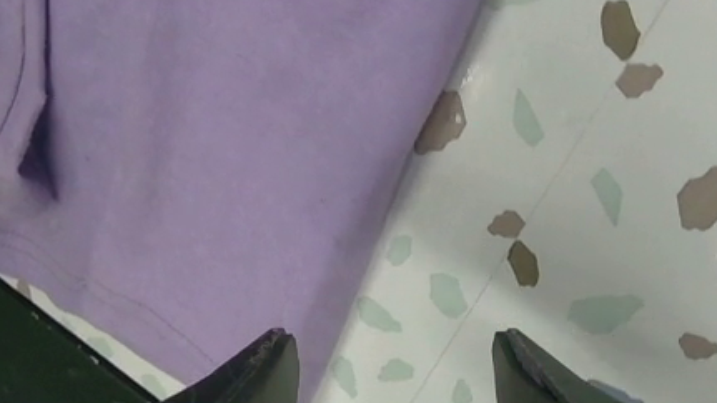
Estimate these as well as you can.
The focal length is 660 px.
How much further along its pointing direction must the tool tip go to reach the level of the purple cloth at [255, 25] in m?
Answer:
The approach depth from the fingertips to the purple cloth at [255, 25] is about 0.096 metres.
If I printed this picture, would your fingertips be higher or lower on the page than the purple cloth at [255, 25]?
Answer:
The fingertips are lower in the picture.
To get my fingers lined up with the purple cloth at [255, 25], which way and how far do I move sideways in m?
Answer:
The side offset from the fingertips to the purple cloth at [255, 25] works out to 0.041 metres to the left.
